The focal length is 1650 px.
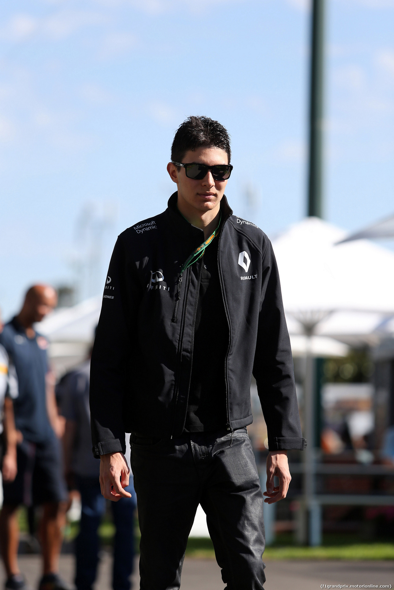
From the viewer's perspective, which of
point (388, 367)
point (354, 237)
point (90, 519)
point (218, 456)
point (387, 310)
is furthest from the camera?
point (388, 367)

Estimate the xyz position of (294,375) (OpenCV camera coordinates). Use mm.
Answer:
(350, 289, 5967)

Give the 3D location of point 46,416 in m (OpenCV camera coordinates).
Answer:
(-1.10, 0.89, 12.13)

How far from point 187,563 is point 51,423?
3107 millimetres

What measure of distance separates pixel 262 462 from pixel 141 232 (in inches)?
616

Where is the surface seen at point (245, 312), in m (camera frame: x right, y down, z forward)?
(0.17, 0.06, 5.83)

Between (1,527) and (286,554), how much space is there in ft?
16.5

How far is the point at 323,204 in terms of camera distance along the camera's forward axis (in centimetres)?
1949

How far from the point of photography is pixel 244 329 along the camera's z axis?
580 centimetres

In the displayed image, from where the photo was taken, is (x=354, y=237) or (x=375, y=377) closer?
(x=354, y=237)

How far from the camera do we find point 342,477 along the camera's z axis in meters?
18.5

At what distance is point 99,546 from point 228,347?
505 centimetres

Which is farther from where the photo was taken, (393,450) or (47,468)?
(393,450)

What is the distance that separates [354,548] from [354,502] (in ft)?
3.26

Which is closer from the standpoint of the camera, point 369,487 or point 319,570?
point 319,570

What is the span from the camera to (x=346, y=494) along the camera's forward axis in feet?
59.9

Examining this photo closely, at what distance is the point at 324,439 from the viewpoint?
2636 cm

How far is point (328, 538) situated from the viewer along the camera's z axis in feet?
61.1

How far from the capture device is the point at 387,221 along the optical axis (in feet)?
42.3

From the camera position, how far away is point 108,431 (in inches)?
218

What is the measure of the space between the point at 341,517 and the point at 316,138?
14.6ft

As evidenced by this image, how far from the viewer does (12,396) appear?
11298 mm

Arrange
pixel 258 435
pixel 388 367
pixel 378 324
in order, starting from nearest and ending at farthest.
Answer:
1. pixel 378 324
2. pixel 388 367
3. pixel 258 435
